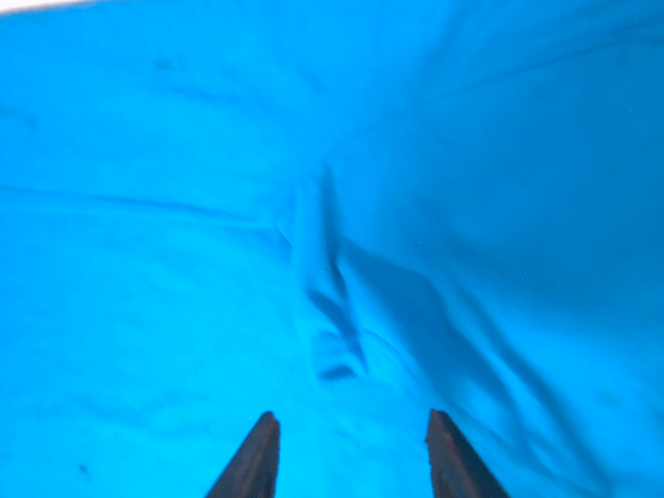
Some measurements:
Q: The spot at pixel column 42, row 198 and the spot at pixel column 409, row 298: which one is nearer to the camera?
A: spot at pixel column 409, row 298
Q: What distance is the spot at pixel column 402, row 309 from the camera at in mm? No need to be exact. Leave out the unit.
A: 153
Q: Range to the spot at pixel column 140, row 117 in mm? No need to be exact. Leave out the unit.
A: 179
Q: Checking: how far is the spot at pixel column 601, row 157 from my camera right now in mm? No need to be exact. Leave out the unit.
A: 122
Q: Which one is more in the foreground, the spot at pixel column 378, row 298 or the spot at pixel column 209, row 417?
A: spot at pixel column 378, row 298
